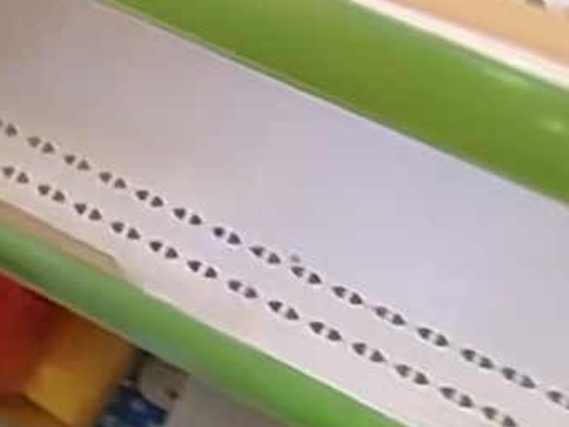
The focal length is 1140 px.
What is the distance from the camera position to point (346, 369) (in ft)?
1.926

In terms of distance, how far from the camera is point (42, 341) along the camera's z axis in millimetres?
777

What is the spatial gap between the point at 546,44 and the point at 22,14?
46.9cm

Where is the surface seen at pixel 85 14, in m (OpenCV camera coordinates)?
(-0.127, -0.128, 0.730)

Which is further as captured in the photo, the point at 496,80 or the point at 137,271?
the point at 137,271

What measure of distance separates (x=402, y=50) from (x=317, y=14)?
0.096 ft

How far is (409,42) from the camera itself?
13.69 inches

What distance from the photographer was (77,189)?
643mm

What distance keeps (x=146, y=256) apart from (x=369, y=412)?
14.8cm

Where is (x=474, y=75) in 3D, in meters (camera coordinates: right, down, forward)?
(0.056, -0.041, 0.343)

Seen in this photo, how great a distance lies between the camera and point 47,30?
0.730 m

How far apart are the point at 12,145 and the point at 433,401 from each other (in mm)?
280

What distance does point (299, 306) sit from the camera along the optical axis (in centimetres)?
60.6

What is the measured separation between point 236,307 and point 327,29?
27.5cm

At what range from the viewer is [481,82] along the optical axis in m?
0.343

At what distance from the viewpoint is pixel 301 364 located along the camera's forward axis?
0.589 metres

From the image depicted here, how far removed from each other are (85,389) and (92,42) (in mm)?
230

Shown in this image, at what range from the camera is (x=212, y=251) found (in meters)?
0.623

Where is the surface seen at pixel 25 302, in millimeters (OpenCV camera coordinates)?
(-178, 61, 782)
